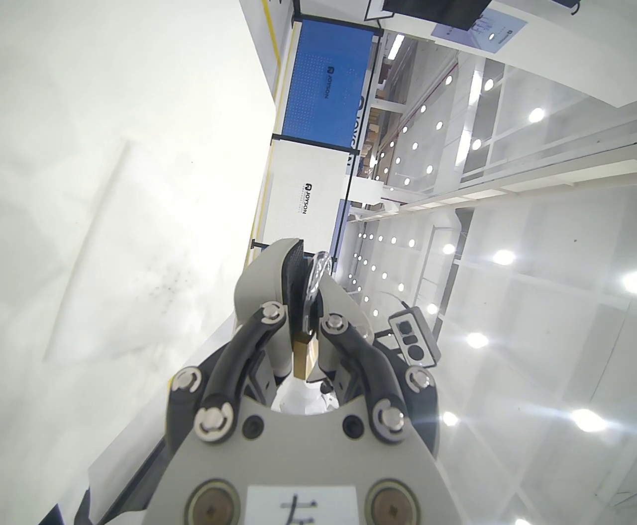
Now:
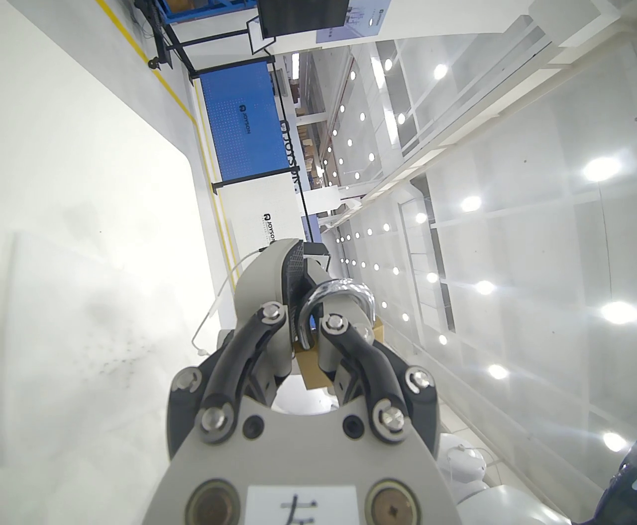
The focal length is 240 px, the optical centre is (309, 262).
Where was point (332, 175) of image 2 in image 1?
[383, 170]
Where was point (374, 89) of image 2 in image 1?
[464, 103]
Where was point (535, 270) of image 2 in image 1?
[532, 345]
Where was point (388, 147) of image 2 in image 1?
[451, 167]
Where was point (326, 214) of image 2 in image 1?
[360, 205]
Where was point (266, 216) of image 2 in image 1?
[308, 185]
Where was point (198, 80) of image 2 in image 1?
[299, 24]
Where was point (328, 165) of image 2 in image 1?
[383, 159]
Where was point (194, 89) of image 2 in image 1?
[291, 32]
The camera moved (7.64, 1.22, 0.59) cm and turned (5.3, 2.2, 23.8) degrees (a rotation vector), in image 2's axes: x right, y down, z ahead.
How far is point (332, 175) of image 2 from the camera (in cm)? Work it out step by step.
In image 1: (383, 170)
Lens distortion: small
Without the rotation = (383, 170) rotated by (-5.3, -2.2, -23.8) degrees = (334, 176)
Shift in x = 334 - 332 = 2 px, too small to triangulate
Depth by eye ≈ 678.8 cm
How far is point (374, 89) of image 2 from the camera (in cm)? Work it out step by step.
In image 1: (464, 103)
Lens distortion: too large to triangulate
Depth by eye ≈ 481.7 cm
